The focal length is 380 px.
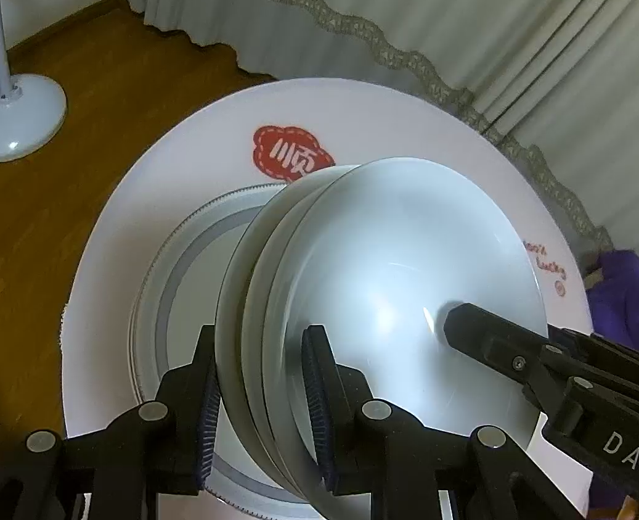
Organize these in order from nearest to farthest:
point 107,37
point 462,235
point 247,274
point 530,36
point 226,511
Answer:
point 247,274
point 462,235
point 226,511
point 530,36
point 107,37

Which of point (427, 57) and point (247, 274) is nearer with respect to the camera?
point (247, 274)

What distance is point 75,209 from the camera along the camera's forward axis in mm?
950

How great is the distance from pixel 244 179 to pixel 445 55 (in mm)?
968

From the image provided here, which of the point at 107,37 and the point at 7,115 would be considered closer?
the point at 7,115

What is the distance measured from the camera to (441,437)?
0.08 metres

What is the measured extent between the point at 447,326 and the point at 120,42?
62.60 inches

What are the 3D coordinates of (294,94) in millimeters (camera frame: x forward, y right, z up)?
(417, -24, 183)

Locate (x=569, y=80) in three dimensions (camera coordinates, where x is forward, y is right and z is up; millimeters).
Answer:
(840, 695, 455)

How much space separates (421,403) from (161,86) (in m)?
1.41

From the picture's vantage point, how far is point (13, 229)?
0.84 m

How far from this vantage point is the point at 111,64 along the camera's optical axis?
3.896 ft

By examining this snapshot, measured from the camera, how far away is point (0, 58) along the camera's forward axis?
30.31 inches

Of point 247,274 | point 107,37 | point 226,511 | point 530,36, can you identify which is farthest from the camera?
point 107,37

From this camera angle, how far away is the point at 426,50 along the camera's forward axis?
1.04 m

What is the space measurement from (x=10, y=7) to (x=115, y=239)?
1.23 meters

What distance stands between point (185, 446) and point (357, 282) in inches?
4.01

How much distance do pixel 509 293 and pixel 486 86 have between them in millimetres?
1077

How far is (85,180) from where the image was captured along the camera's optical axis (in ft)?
3.27

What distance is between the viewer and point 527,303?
6.94 inches

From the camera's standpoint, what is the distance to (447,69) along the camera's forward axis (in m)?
1.05

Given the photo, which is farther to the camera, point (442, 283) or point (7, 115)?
point (7, 115)

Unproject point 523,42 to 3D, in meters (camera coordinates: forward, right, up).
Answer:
(0.863, 0.580, 0.563)
